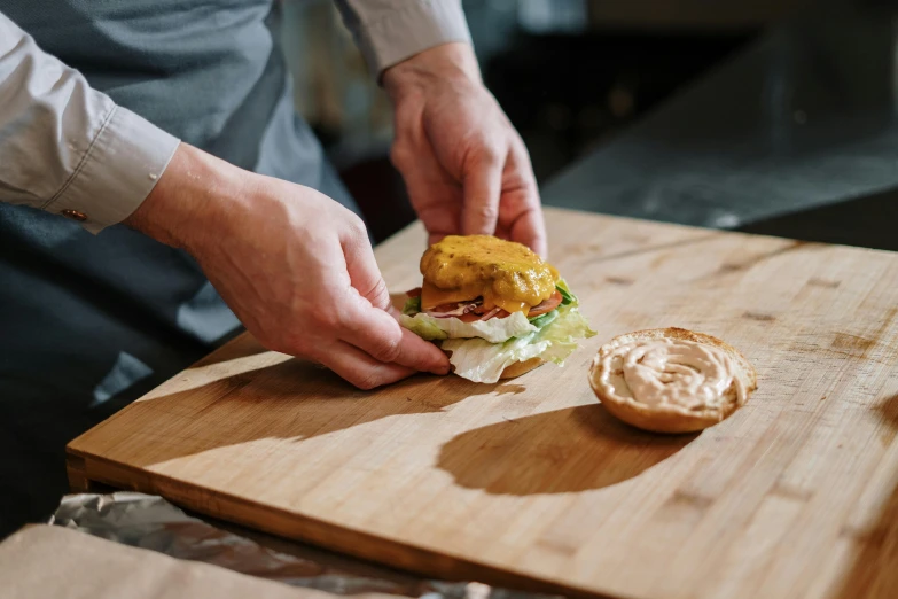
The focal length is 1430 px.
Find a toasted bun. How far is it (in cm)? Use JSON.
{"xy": [670, 411], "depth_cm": 84.8}
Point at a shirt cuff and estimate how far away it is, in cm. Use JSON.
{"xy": [115, 171], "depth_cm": 88.8}
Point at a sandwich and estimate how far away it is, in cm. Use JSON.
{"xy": [492, 306], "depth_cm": 95.9}
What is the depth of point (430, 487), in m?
0.834
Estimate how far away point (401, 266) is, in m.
1.145
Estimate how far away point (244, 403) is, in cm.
93.8
